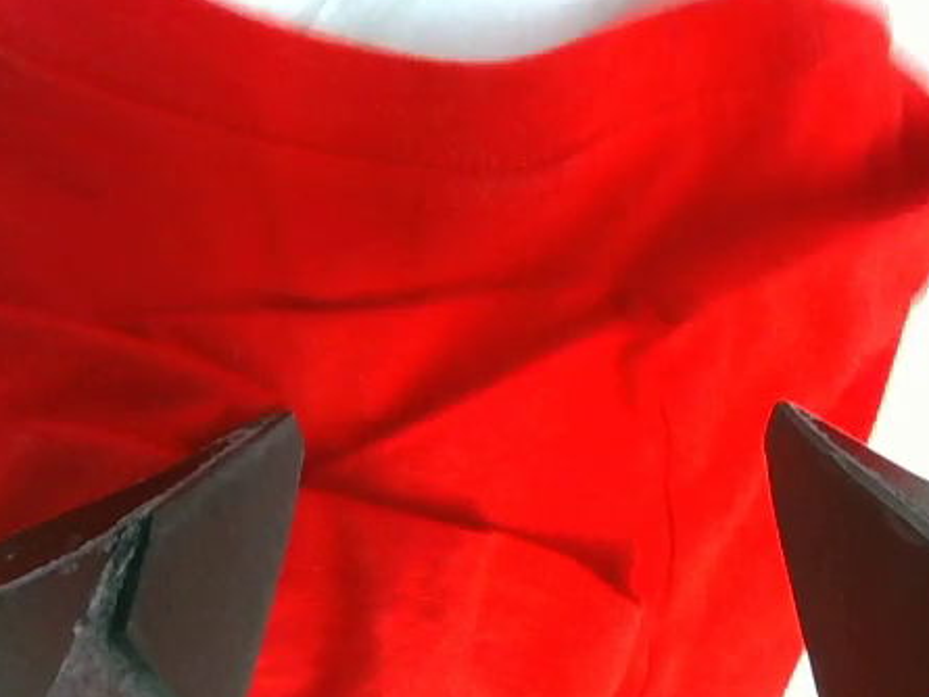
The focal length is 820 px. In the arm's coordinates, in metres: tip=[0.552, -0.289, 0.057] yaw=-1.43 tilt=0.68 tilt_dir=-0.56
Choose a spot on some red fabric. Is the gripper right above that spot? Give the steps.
Red fabric: pixel (533, 289)
Where the gripper would land: (461, 363)
Error right in the picture: about 0.017 m
Error up in the picture: about 0.014 m
Picture right, in the arm's axes = (cos(yaw), sin(yaw)) = (cos(-1.43), sin(-1.43)) = (0.140, -0.990)
Picture up, in the arm's axes = (-sin(yaw), cos(yaw)) = (0.990, 0.140)
Move = error right * picture right + error up * picture up = 0.017 * (0.140, -0.990) + 0.014 * (0.990, 0.140) = (0.016, -0.015) m
Target = tip + move = (0.552, -0.289) + (0.016, -0.015) = (0.568, -0.304) m
Distance to move = sqrt(0.016^2 + (-0.015)^2) = 0.022 m
Lined up (within 0.02 m)? 0.022 >= 0.02, so no
